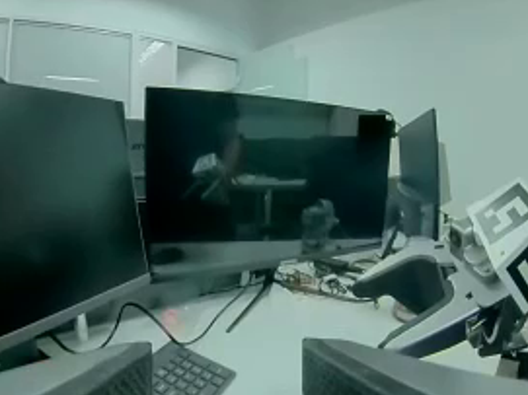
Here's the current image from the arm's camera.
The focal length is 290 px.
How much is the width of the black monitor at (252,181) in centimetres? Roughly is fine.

36 centimetres

